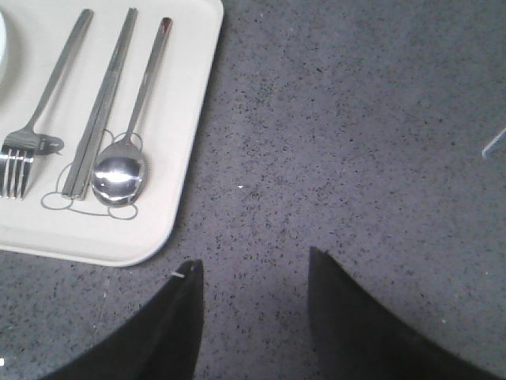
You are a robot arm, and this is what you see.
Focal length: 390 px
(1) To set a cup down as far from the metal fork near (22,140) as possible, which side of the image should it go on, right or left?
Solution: Right.
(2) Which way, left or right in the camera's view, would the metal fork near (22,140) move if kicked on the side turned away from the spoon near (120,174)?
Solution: Right.
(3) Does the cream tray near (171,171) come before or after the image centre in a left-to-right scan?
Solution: Before.
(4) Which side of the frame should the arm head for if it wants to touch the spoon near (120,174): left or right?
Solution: Left.
